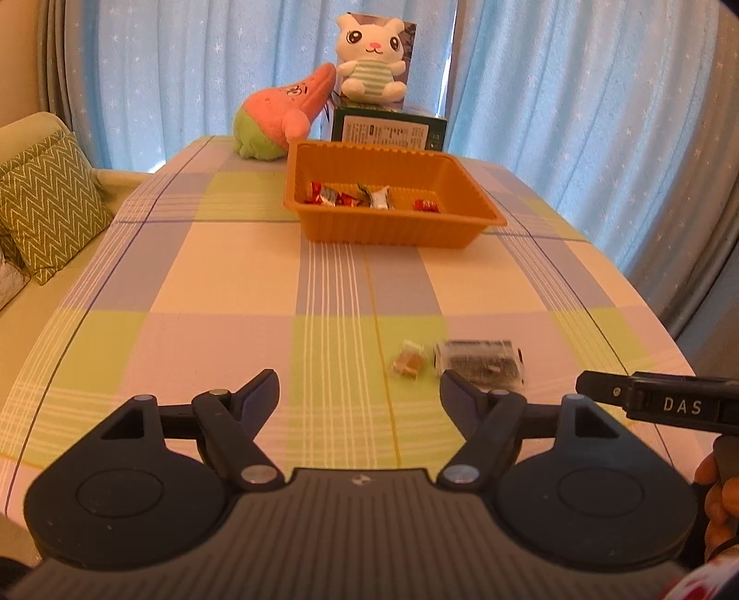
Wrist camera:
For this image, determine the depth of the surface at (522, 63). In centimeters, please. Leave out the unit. 68.9
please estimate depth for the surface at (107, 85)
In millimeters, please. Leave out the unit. 817
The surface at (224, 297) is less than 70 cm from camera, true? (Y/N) Y
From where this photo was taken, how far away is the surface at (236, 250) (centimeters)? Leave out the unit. 38.0
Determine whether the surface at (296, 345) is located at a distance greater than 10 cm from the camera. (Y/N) Y
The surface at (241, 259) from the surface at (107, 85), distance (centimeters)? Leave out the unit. 114.7
